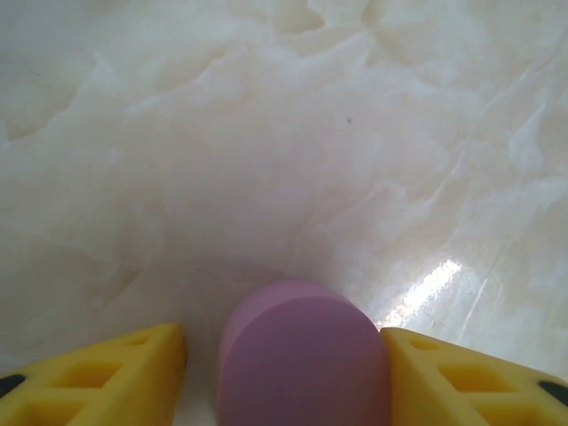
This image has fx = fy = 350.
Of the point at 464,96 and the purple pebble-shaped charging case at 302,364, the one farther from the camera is the point at 464,96.
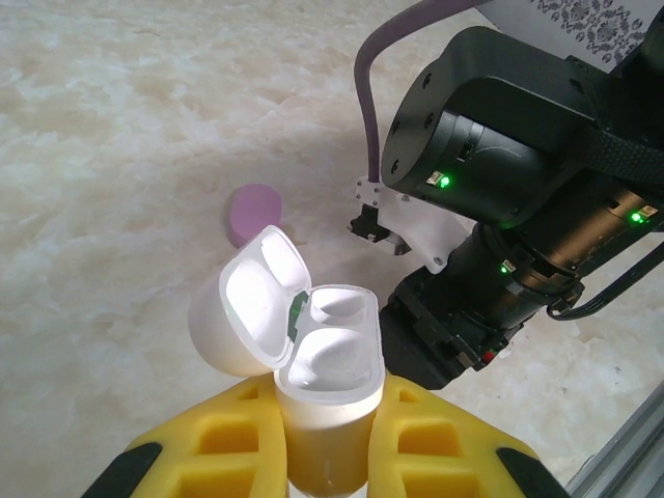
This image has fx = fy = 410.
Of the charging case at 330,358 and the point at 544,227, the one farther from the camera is the point at 544,227.
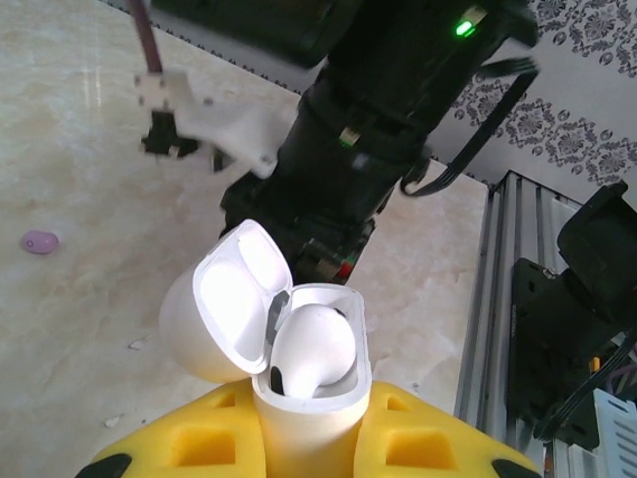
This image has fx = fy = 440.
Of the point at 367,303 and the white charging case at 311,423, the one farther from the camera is the point at 367,303.
